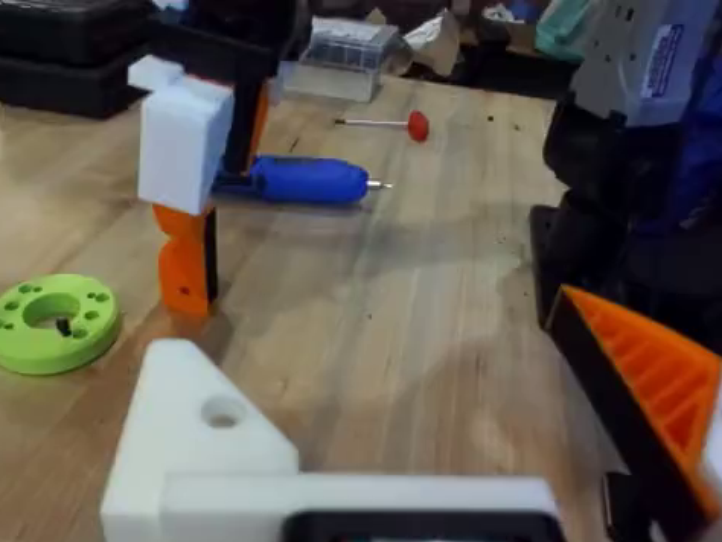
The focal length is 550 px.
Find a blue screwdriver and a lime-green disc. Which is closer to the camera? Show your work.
Blue screwdriver: at (300, 180), depth: about 53.9 cm
Lime-green disc: at (35, 349), depth: about 35.6 cm
Compare the depths: 35.6 < 53.9
Closer: lime-green disc
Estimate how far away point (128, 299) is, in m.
0.431
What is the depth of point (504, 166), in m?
0.671
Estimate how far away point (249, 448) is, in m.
0.124
